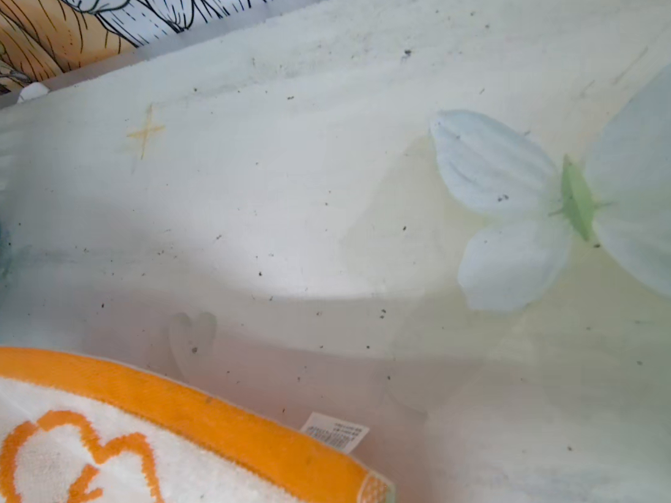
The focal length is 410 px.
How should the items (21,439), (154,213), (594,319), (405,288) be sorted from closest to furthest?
(594,319) → (405,288) → (21,439) → (154,213)

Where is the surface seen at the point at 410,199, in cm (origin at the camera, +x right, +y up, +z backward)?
(3.3, 2.0, -17.7)

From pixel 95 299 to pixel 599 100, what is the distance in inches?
11.04

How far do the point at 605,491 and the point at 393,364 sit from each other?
8.1 cm

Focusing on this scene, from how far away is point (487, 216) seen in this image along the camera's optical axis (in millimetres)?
158

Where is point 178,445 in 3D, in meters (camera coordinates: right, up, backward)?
(-0.052, -0.062, -0.138)

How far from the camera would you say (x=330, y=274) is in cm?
18.7

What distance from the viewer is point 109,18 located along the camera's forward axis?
0.329m

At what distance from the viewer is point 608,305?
5.08 inches

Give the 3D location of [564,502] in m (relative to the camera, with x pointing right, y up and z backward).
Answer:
(0.075, -0.076, -0.119)

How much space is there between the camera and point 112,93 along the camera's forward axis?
312 millimetres

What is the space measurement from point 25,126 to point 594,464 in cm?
43.3

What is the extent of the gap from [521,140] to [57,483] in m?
0.240

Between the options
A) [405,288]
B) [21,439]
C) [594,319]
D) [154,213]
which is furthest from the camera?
[154,213]

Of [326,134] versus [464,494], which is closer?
[464,494]

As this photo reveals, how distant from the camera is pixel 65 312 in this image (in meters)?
0.276

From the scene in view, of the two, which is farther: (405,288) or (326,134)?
(326,134)

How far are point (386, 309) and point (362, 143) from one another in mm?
75

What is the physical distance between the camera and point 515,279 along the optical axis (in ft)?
0.479

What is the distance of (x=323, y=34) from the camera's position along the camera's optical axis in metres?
0.228

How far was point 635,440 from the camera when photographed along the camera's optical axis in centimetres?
11.4

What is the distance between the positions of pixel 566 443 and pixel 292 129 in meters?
0.181

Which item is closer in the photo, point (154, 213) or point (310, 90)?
point (310, 90)
